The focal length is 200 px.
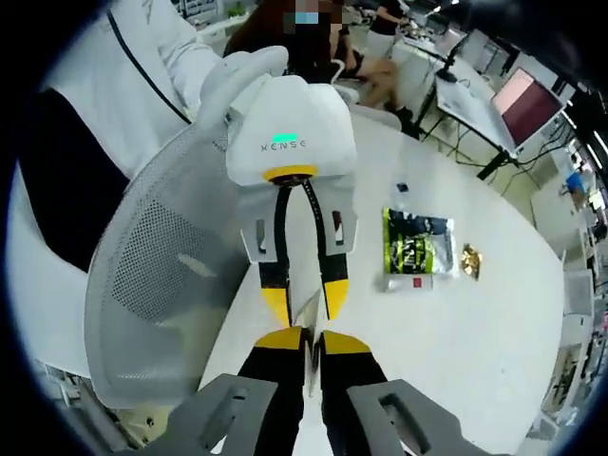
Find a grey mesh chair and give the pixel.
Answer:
(161, 275)

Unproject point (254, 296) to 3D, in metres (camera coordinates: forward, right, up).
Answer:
(0.273, -0.089, -0.086)

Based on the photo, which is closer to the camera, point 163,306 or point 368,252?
point 163,306

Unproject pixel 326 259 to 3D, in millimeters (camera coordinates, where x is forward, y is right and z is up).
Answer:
(156, 8, -18)

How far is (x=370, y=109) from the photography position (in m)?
0.728

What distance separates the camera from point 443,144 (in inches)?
58.08

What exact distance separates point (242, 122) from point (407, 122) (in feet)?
5.843

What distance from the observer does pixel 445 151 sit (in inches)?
56.71

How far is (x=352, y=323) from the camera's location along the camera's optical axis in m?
0.270

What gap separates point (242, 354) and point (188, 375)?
11.7 centimetres

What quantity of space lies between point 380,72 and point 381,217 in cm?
140.1

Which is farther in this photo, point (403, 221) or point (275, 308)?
point (403, 221)

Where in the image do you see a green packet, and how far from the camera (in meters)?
[413,248], 0.315 meters

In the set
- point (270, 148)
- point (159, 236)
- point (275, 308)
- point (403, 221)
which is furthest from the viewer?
point (403, 221)

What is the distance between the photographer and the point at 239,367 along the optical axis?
0.764ft

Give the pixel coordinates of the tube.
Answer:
(308,318)

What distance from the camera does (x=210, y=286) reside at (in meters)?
0.310

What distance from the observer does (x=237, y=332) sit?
252 mm

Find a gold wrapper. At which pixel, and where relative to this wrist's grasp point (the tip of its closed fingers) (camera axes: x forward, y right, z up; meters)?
(470, 260), offset (0.192, 0.304, 0.007)

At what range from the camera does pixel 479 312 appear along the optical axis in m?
0.285

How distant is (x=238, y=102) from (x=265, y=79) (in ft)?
0.056
